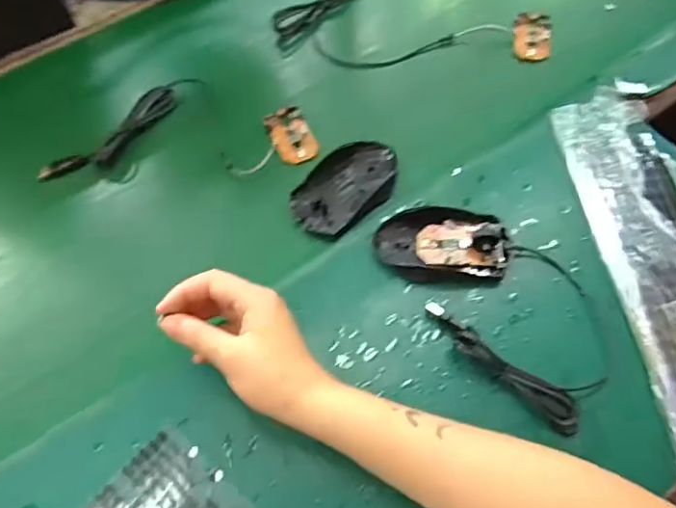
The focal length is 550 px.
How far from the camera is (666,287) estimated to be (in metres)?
0.432

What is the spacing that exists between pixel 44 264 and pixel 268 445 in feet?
0.906

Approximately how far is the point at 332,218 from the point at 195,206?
173mm

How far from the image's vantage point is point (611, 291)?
0.443 metres

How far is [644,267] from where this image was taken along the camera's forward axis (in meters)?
0.436

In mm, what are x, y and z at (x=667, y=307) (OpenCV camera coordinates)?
(260, 42, 424)

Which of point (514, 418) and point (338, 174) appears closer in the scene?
point (514, 418)

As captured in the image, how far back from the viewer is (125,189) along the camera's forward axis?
1.828 ft

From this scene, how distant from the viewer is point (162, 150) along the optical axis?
1.889 feet

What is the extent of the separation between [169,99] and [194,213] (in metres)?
0.119

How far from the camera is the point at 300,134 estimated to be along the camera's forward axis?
1.801ft

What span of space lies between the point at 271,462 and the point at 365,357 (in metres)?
0.105

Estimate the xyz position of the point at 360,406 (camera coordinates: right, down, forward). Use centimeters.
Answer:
(1.5, 10.1, 36.5)

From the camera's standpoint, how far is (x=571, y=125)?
0.519m

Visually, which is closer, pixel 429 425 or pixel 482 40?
pixel 429 425

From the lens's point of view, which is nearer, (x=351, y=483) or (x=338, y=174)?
(x=351, y=483)

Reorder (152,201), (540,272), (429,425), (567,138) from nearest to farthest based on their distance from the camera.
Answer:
(429,425)
(540,272)
(567,138)
(152,201)

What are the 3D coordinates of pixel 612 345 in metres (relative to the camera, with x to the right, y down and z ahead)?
(0.217, 0.072, 0.426)

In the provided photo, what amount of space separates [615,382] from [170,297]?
33.5 cm

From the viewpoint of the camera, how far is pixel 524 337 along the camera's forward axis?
43.3 centimetres

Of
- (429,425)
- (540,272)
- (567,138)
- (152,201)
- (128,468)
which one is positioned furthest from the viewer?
(152,201)

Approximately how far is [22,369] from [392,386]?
297 millimetres

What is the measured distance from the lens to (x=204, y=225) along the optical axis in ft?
1.954
